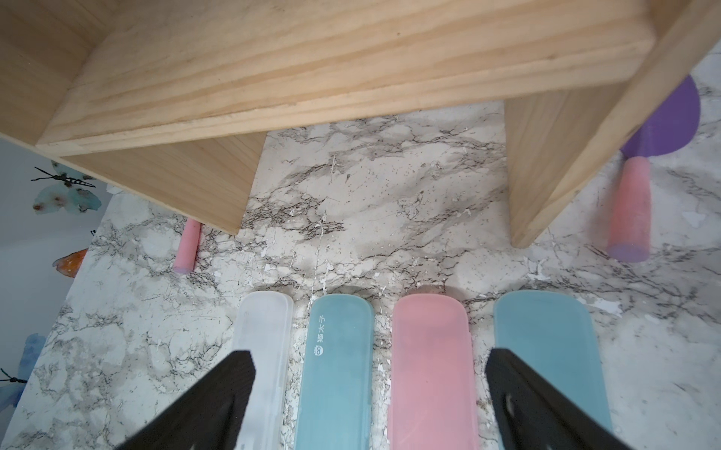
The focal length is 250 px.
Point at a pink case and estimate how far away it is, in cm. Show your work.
Position in the image: (432, 414)
Opposite edges: (391, 372), (473, 372)
Size in pixels = 473 − 391 = 82 px
Real size ≈ 7.7 cm
Distance = focal length × real size ÷ size in pixels = 250 × 7.7 ÷ 82 = 23.5 cm
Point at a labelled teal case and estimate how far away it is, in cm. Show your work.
Position in the image: (334, 407)
Opposite edges: (303, 370), (371, 375)
Size in pixels = √((371 − 303)² + (375 − 370)²) = 68 px
Real size ≈ 7.6 cm
Distance = focal length × real size ÷ size in pixels = 250 × 7.6 ÷ 68 = 27.9 cm
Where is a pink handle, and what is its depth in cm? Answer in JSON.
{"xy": [629, 233], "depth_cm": 21.0}
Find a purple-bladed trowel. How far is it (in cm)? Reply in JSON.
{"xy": [634, 199], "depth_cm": 22.4}
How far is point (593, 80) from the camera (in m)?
0.089
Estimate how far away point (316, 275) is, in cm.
32.7
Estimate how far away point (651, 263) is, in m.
0.226
